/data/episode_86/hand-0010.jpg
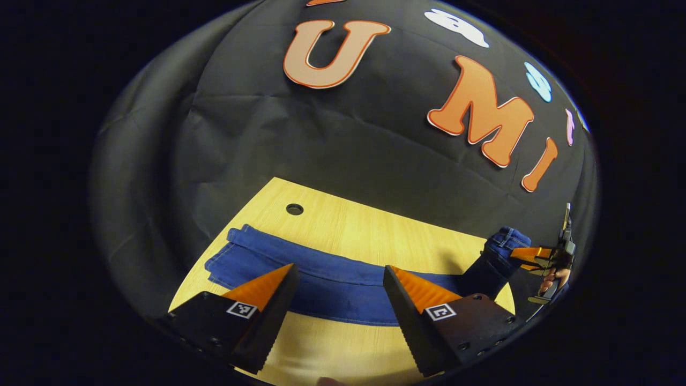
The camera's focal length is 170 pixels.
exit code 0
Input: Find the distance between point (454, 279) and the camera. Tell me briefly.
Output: Roughly 42.1 centimetres.
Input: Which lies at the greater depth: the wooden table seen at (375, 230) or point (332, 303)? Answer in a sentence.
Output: The wooden table seen at (375, 230) lies farther out.
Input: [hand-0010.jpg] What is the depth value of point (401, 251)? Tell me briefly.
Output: Approximately 50.0 centimetres.
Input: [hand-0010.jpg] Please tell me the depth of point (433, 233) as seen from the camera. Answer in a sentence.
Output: The depth is 63.3 centimetres.
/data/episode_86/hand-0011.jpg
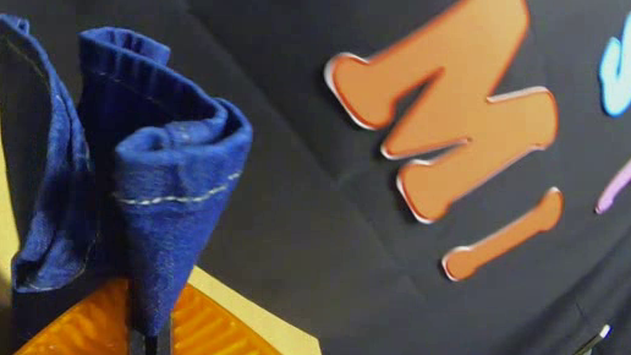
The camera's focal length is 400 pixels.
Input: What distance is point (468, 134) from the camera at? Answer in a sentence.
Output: Point (468, 134) sits about 55.6 centimetres away.
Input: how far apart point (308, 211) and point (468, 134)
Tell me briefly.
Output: Roughly 27.8 centimetres in a straight line.
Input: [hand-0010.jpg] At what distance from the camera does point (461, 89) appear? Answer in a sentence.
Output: The camera is 27.4 centimetres from point (461, 89).
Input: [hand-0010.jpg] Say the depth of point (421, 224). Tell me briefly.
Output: Estimated at 67.0 centimetres.
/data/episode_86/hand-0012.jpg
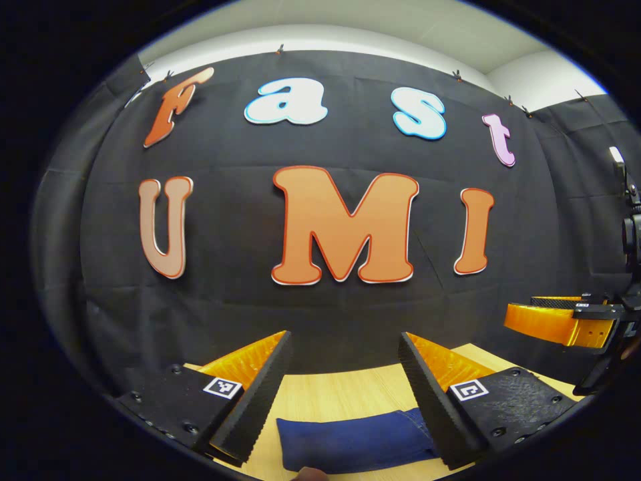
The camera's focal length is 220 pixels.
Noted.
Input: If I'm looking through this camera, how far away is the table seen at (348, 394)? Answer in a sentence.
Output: It's 48.3 centimetres away.
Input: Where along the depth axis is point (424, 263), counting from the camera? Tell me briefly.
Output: Roughly 51.6 centimetres from the viewpoint.
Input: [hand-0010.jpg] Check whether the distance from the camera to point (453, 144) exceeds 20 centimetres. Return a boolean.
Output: True
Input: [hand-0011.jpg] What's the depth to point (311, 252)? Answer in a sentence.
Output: That's 69.1 centimetres.
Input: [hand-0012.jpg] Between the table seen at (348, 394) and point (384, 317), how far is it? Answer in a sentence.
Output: The distance is about 30.8 centimetres.
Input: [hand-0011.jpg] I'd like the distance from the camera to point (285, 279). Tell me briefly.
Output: Maybe 74.8 centimetres.
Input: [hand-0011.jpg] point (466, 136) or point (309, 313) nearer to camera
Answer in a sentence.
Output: That's point (466, 136).
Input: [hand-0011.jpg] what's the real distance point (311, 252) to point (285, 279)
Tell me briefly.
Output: Just about 10.4 centimetres.
